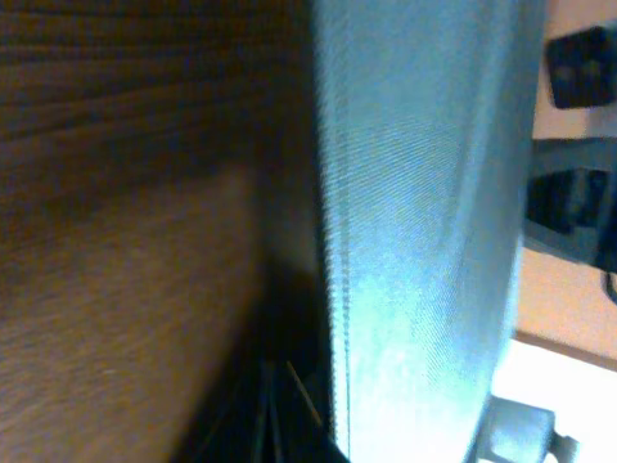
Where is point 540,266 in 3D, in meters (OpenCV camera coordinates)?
(0.472, 0.072, 0.894)

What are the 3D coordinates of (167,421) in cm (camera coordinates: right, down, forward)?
(-5.0, 6.7, 14.2)

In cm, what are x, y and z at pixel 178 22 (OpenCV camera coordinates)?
(-3.7, -6.0, 11.6)

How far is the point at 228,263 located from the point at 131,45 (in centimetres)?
7.9

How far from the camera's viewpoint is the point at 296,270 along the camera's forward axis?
19.5 centimetres

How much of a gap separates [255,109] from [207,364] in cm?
9.6

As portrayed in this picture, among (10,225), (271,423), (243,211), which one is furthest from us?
(243,211)

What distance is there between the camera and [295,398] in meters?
0.07

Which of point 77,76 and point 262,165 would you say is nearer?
point 77,76

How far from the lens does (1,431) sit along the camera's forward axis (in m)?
0.10

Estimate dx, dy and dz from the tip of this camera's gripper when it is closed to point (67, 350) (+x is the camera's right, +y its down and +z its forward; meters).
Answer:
(-0.055, -0.002, 0.011)

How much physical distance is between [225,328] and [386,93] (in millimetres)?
103

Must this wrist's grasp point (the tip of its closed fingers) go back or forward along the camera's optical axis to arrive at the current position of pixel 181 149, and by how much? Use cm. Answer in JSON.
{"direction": "forward", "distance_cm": 3.1}

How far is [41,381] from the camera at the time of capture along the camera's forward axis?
101mm

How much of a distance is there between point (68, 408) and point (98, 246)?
0.05 meters

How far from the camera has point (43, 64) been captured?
0.290 ft

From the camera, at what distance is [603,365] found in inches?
34.44

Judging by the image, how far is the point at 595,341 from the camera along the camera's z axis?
87.3cm

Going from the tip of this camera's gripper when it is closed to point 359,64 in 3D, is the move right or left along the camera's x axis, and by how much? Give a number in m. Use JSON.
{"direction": "right", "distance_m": 0.021}

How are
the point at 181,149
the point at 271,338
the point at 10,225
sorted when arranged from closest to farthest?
the point at 10,225, the point at 181,149, the point at 271,338

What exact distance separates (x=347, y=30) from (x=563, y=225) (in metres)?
0.20

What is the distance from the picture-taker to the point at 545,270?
0.89 meters

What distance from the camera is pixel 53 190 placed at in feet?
0.31

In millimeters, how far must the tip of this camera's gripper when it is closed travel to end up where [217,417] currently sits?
87

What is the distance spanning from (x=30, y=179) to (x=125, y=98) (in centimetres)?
3.2

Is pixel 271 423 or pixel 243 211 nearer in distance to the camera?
pixel 271 423
